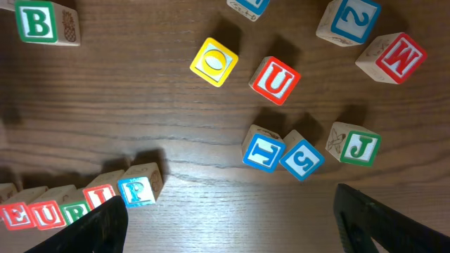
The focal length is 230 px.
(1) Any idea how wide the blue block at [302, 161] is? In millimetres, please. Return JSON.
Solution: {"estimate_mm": 30}
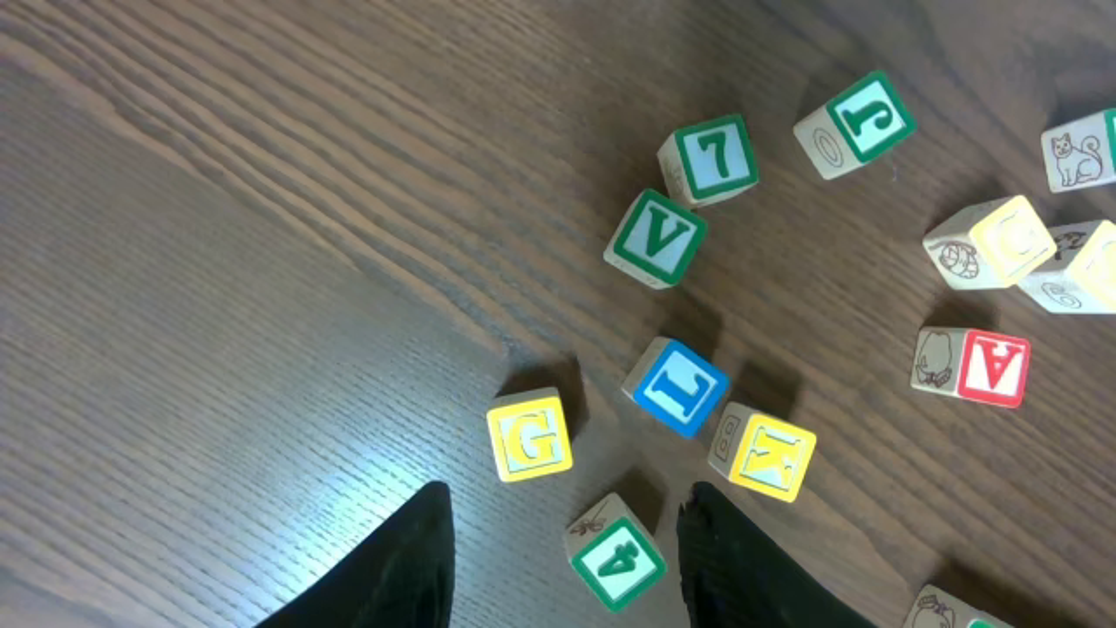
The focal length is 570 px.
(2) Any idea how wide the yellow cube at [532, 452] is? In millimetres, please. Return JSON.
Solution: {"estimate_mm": 30}
